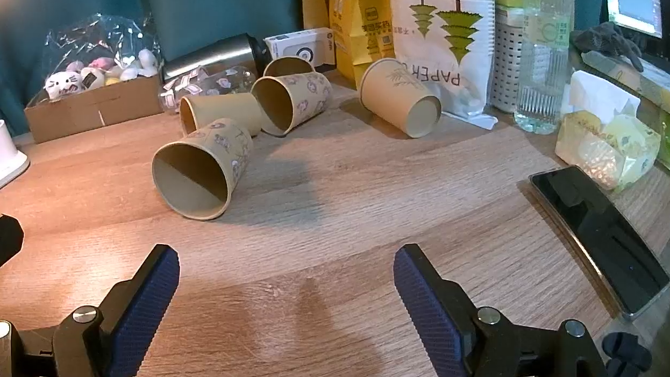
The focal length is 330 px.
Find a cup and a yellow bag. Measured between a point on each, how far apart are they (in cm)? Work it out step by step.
Cup: pixel (197, 172), depth ≈ 29.8 cm
Yellow bag: pixel (361, 25), depth ≈ 44.7 cm
Offset in the image plane ≈ 28.2 cm
Depth offset = 44.7 - 29.8 = 14.9 cm
Total distance = √(offset in the image plane² + depth offset²) = √(28.2² + 14.9²) = 31.9 cm
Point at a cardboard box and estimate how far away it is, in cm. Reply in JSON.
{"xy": [128, 100], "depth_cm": 48.1}
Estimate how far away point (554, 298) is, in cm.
15.1
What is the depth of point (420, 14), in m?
0.351
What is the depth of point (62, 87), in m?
0.428
